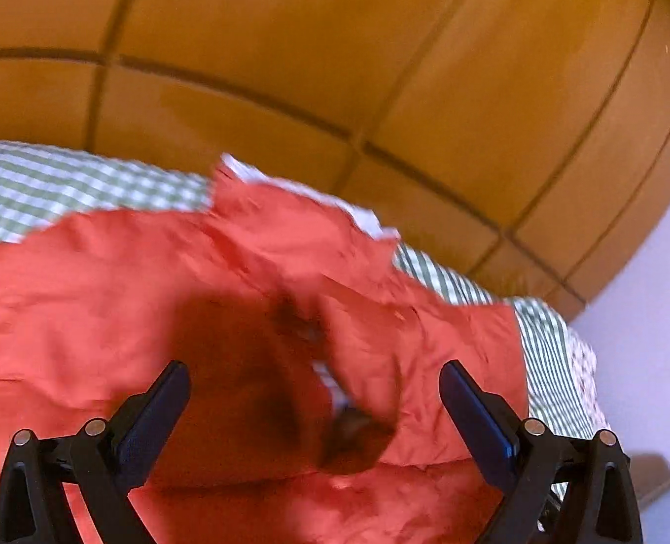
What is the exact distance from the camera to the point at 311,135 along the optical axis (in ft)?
1.312

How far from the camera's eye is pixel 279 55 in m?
0.311

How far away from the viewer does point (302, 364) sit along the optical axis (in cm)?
22.2

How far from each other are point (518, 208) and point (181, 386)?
634mm

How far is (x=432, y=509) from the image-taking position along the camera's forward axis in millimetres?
184

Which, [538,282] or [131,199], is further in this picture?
[538,282]

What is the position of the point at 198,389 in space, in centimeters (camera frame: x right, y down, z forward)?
(-8.8, 7.7, 17.3)

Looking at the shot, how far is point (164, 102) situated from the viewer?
1.058ft

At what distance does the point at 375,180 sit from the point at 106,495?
0.484m

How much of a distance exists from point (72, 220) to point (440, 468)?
0.377 meters

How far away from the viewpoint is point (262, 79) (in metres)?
0.330

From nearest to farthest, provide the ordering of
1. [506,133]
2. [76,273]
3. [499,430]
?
[499,430], [76,273], [506,133]

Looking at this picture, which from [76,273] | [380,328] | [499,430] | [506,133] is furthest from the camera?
[506,133]

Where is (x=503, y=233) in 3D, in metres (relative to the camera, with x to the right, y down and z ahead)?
(0.359, -0.083, 0.569)

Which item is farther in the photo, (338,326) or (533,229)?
(533,229)

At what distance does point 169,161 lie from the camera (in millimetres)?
384

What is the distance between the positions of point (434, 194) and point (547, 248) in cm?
38.6

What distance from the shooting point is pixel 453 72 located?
341mm

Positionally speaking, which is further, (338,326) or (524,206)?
(524,206)

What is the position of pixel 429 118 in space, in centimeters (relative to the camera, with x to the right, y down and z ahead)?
(14.4, -22.9, 39.6)

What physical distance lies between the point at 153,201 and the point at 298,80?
241mm

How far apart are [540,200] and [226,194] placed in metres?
0.593

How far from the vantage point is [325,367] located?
0.739 feet
